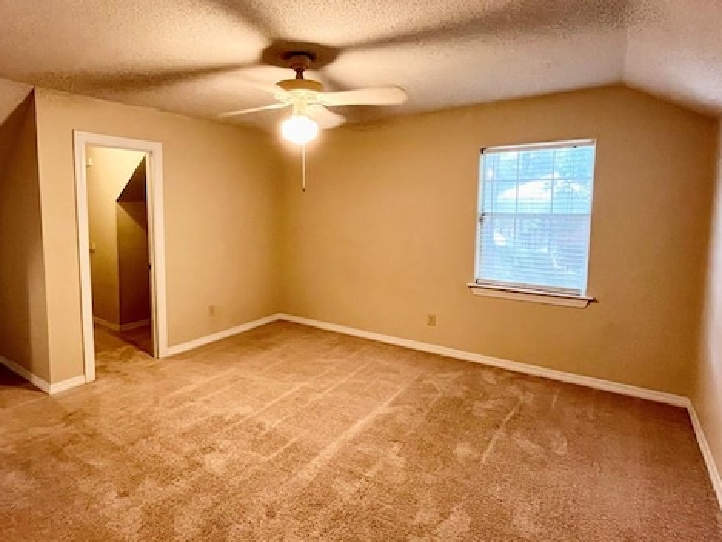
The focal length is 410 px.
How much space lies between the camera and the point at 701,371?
301 centimetres

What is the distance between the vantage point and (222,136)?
4.18 metres

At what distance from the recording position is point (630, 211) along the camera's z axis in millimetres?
3314

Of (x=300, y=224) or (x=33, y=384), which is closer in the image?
(x=33, y=384)

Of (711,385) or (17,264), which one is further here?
(17,264)

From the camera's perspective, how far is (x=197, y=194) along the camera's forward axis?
159 inches

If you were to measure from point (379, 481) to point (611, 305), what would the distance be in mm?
2352

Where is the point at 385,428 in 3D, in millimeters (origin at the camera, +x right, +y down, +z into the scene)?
(136, 1027, 2826)

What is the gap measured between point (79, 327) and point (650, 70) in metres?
4.44

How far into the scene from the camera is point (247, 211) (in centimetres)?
464

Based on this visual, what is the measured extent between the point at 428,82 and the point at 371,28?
41.1 inches

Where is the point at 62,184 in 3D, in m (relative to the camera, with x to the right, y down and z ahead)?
(-2.34, -0.68, 2.90)

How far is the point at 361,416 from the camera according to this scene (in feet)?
9.72

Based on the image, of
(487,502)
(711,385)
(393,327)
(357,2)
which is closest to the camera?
(357,2)

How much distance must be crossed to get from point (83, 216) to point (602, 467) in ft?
12.9

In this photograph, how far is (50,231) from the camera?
2.88 m

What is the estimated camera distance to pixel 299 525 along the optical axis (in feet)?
6.38

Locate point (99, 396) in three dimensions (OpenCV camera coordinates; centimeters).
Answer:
(-205, 97, 304)

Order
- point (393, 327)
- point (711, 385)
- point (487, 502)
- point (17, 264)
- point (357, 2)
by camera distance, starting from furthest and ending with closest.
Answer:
point (393, 327)
point (17, 264)
point (711, 385)
point (487, 502)
point (357, 2)

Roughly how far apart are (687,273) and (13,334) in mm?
5509

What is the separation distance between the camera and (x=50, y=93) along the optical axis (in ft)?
8.94

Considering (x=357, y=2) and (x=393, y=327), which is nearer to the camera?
(x=357, y=2)

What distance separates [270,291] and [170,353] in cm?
153
